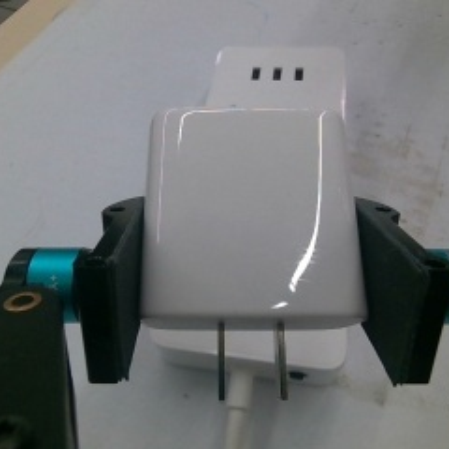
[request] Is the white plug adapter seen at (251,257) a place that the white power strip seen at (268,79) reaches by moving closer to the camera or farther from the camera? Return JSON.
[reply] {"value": "closer"}
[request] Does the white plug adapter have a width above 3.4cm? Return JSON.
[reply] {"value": true}
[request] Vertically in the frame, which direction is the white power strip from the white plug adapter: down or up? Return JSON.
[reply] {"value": "up"}
